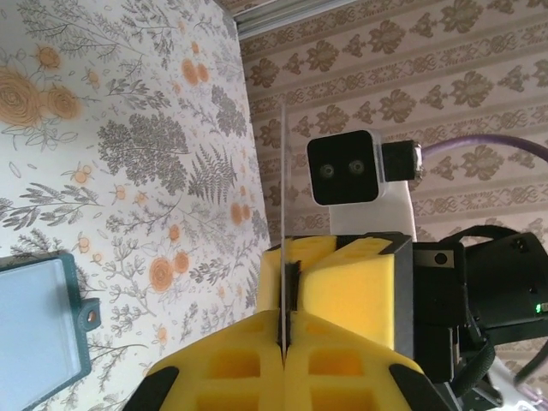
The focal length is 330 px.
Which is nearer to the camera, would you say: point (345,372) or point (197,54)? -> Point (345,372).
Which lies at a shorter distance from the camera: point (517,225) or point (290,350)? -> Point (290,350).
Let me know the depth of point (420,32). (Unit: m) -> 0.647 m.
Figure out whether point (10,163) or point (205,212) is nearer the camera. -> Point (10,163).
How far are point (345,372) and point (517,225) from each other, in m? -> 0.687 m.
